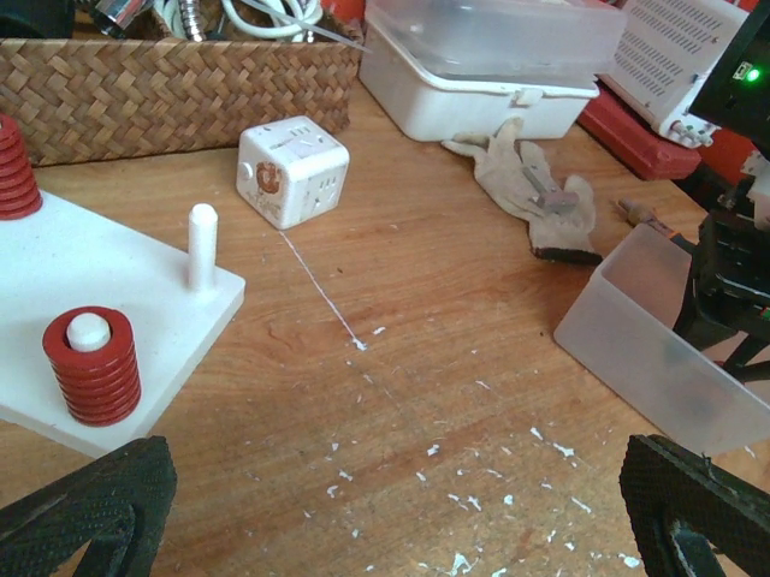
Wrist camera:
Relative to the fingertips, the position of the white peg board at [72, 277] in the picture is higher.
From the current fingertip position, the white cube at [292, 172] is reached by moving 6.9 centimeters left, 1.1 centimeters up and 23.8 centimeters forward.
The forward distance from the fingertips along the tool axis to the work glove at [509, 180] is 41.3 centimeters.
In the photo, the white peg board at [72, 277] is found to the left of the gripper.
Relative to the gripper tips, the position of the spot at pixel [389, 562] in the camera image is lower.
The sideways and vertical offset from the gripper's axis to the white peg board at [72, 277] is 17.6 centimeters left and 2.9 centimeters down.
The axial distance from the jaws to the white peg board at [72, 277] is 15.8 centimeters.
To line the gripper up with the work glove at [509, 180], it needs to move 11.4 centimeters right.
